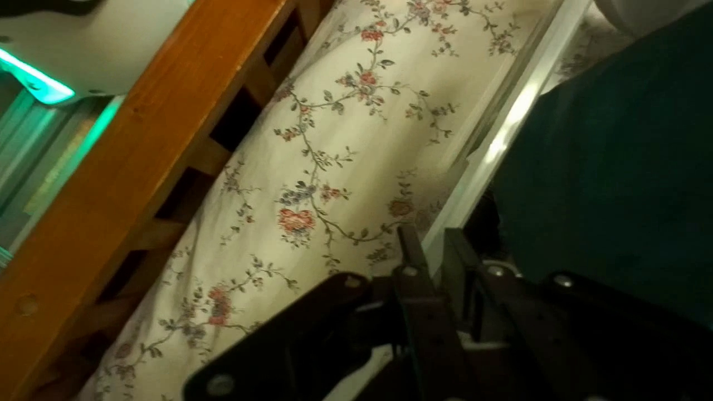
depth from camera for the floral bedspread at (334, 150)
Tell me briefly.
45.4 cm.
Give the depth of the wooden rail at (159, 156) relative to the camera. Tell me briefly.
Roughly 32.3 cm.
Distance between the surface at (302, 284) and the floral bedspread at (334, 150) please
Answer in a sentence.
They're about 15.1 cm apart.
